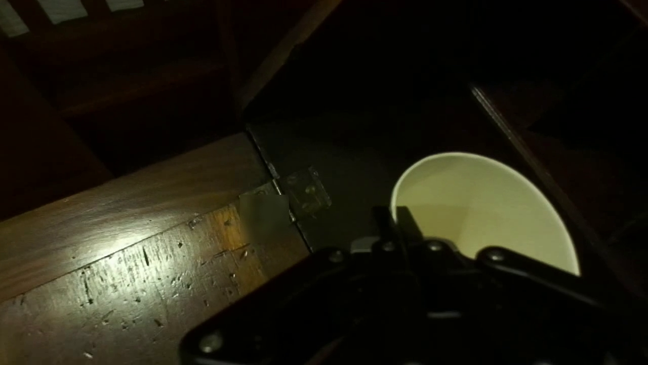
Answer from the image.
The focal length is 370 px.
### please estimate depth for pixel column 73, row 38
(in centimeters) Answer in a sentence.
It's about 71.8 cm away.

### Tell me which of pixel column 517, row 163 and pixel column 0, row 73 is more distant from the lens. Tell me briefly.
Looks like pixel column 0, row 73.

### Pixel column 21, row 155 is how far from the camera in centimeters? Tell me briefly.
82.2 cm.

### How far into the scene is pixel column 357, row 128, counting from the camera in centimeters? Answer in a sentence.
It's about 34.7 cm away.

